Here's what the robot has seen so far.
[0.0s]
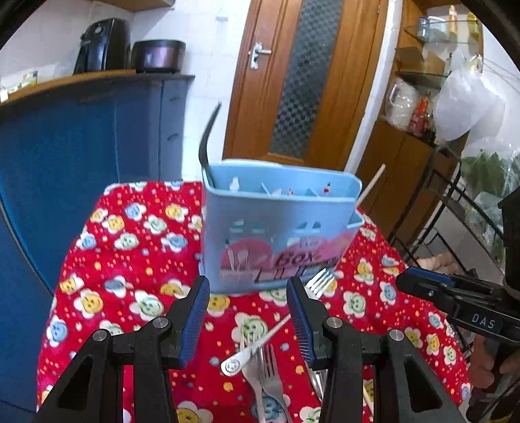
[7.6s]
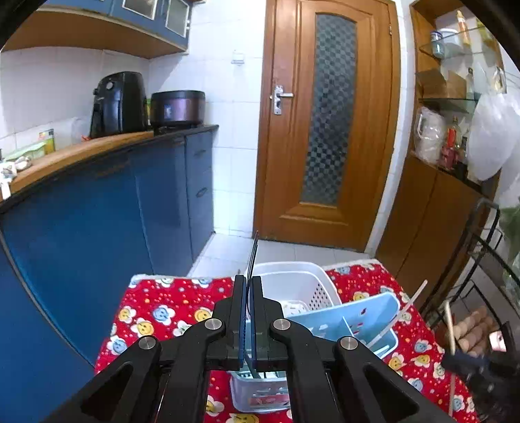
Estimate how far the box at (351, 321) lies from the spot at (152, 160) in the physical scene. The spot at (152, 160) and the box at (351, 321) sit about 29.3 inches from each other.
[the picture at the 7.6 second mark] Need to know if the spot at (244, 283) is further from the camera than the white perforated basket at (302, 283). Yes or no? no
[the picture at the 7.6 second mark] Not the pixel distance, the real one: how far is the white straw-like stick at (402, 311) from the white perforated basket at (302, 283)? distance from the white straw-like stick at (402, 311) to the white perforated basket at (302, 283) is roughly 7.2 inches
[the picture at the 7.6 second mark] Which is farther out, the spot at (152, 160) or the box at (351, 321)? Looking at the spot at (152, 160) and the box at (351, 321), the one further back is the spot at (152, 160).
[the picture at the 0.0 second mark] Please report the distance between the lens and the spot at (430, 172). The distance from the camera to the spot at (430, 172) comes out to 15.6 inches.
